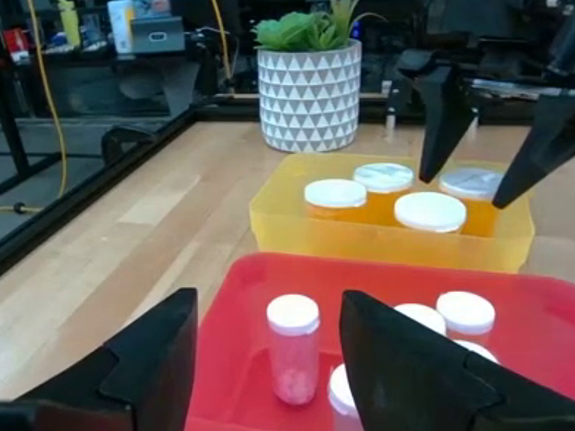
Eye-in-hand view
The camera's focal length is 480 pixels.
Must the end effector translate rightward to align with the yellow bin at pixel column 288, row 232?
A) Yes
B) No
A

What is the depth gap between the gripper fingertips and the yellow bin, along the approach direction only?
A) 39.9 cm
B) 21.9 cm
C) 72.6 cm
D) 132.1 cm
B

